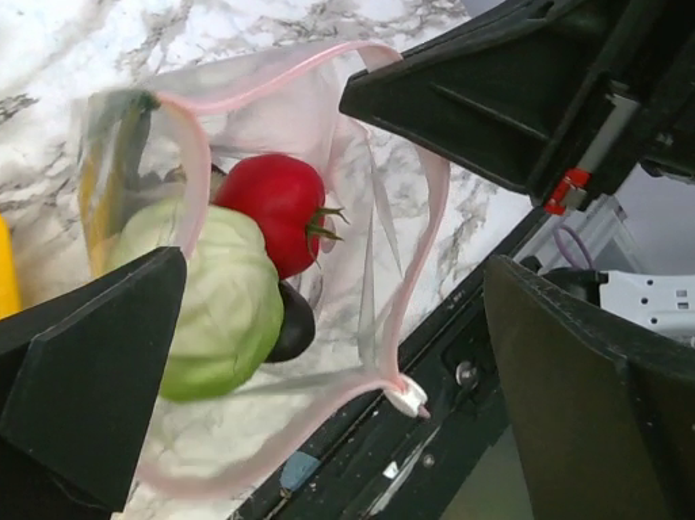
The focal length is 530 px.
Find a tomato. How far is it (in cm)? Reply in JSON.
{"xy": [274, 188], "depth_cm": 30.1}
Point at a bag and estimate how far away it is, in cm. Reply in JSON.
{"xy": [217, 455], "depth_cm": 43.7}
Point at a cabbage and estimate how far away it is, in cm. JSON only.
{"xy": [232, 310], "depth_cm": 22.4}
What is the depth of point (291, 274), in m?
0.318
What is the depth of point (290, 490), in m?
0.461
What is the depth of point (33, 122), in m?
0.439
